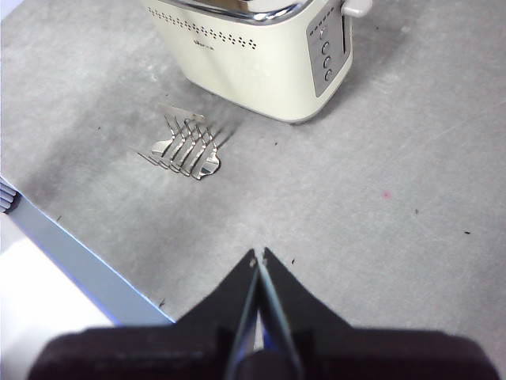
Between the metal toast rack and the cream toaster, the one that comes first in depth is the cream toaster.
